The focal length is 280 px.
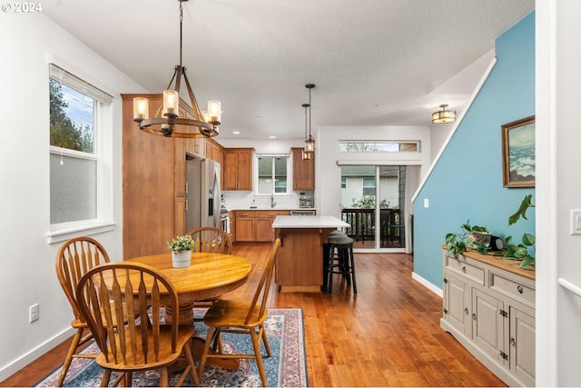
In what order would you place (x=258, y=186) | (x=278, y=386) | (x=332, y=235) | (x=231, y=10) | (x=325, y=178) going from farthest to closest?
(x=258, y=186), (x=325, y=178), (x=332, y=235), (x=231, y=10), (x=278, y=386)

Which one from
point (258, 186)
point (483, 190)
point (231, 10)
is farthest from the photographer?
point (258, 186)

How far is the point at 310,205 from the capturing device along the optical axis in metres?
7.14

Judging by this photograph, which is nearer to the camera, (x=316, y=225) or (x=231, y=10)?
(x=231, y=10)

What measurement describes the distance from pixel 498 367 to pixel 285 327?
5.29 feet

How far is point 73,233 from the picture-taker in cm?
252

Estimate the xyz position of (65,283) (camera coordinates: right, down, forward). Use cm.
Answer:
(-138, 55, 175)

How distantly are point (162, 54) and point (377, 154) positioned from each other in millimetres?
4322

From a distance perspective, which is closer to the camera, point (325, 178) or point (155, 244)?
point (155, 244)

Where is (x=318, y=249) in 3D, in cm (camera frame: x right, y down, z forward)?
(35, 70, 360)

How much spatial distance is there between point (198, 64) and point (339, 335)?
3.03m

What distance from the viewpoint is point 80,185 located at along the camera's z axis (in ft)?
9.21

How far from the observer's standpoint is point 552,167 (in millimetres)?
1229

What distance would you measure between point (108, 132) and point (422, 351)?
368 cm

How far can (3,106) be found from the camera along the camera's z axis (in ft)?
6.25

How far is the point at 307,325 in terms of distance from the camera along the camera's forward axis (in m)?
2.68

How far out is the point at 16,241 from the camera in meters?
2.02

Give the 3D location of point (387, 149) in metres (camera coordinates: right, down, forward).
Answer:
(2.01, -0.92, 5.91)

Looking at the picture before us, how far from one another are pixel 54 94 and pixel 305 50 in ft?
7.45

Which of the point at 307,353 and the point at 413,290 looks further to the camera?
the point at 413,290

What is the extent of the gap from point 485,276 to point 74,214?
11.8ft

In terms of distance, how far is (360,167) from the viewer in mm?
5988

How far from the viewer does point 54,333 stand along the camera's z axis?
92.5 inches
